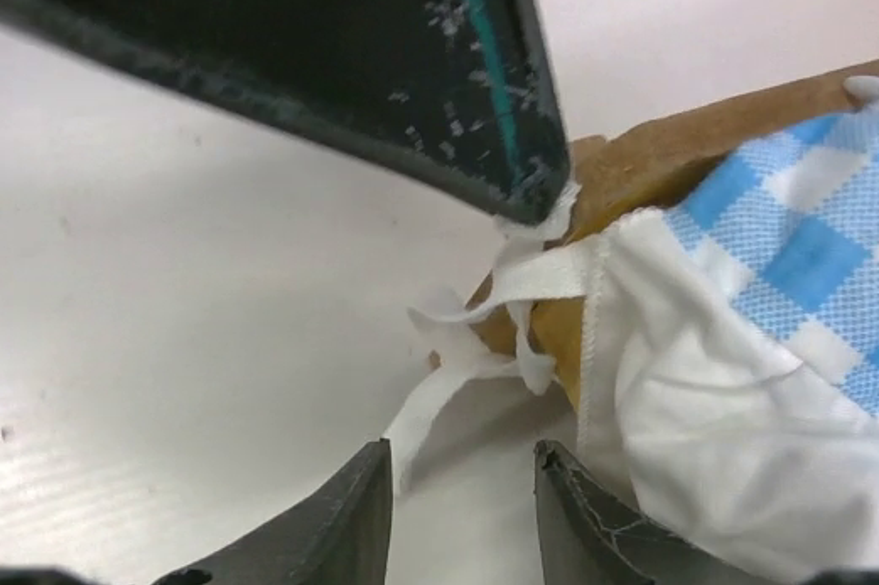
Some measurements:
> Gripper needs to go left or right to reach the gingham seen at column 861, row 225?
Right
